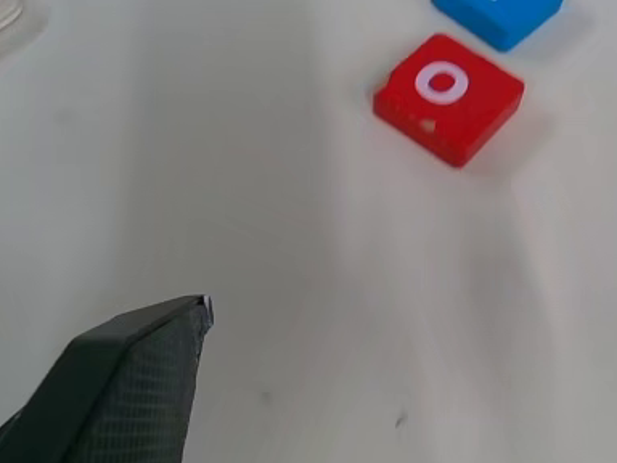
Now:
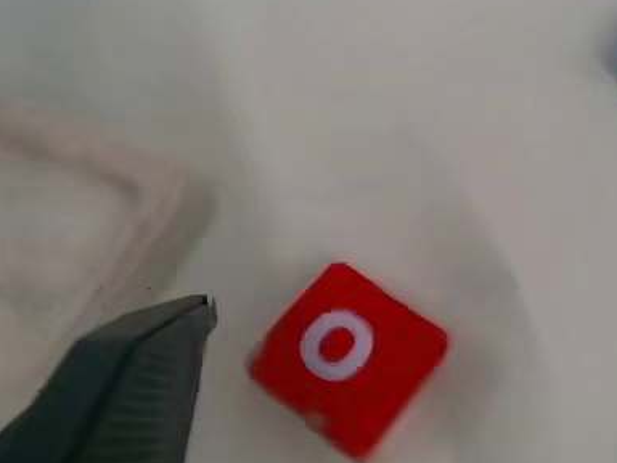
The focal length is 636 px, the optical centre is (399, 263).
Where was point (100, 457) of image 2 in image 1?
on the gripper
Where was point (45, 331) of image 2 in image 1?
out of view
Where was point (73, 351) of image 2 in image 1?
on the gripper
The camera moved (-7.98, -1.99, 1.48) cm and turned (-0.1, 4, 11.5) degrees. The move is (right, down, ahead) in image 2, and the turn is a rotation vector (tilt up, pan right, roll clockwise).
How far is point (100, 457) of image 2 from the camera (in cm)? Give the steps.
Same point in image 1: it moves with the camera, so can't triangulate
Depth by eye ≈ 6.4 cm
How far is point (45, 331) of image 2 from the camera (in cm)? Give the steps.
Same point in image 1: out of view, so can't triangulate
Depth by eye ≈ 13.8 cm
